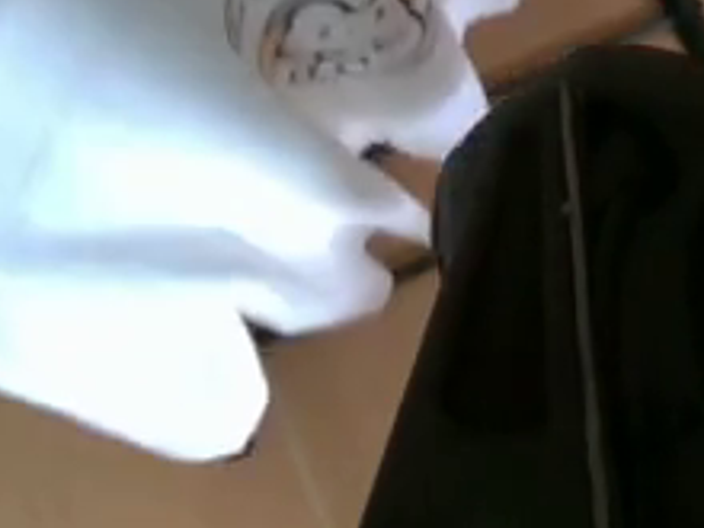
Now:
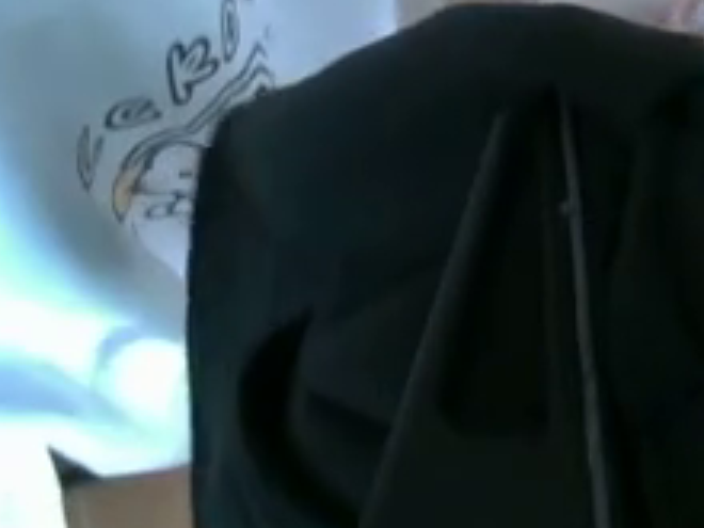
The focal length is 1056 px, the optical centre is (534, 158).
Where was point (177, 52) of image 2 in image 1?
out of view
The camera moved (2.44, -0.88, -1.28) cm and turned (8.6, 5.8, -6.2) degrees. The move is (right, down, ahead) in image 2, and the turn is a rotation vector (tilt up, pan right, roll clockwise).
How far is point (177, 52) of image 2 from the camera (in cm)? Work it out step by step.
Same point in image 1: out of view, so can't triangulate
Estimated depth ≈ 51.1 cm
